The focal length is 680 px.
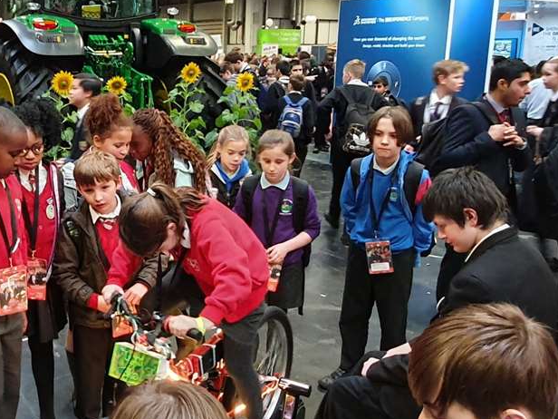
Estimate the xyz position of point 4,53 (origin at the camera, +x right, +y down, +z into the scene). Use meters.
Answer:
(-3.06, -1.74, 6.96)

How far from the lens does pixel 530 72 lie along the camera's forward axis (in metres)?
5.82

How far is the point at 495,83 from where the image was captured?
536 centimetres

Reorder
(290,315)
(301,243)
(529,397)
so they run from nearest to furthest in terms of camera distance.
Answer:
1. (529,397)
2. (301,243)
3. (290,315)

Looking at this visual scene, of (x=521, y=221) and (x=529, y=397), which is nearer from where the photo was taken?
(x=529, y=397)

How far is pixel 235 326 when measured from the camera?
2.68 m

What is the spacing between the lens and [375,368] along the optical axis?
2659mm

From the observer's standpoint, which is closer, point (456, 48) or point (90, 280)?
point (90, 280)

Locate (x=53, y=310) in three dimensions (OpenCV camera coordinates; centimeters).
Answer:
(-105, 47, 298)

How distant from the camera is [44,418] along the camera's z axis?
2.97 m

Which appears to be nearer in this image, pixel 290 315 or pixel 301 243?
pixel 301 243

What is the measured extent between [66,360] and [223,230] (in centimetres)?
186

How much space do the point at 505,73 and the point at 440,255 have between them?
5.96 ft

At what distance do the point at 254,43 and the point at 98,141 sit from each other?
25670 millimetres

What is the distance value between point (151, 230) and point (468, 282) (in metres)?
1.08

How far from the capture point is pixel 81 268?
2.74m

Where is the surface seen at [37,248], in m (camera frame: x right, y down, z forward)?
(-1.04, 0.17, 2.73)

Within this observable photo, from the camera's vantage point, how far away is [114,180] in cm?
260

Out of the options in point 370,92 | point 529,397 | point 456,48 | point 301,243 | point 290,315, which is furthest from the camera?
point 456,48

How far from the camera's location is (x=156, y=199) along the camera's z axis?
2.28m

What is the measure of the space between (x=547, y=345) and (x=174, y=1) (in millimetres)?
34404

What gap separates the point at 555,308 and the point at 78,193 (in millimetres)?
1871

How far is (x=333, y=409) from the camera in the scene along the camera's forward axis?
2.81 meters
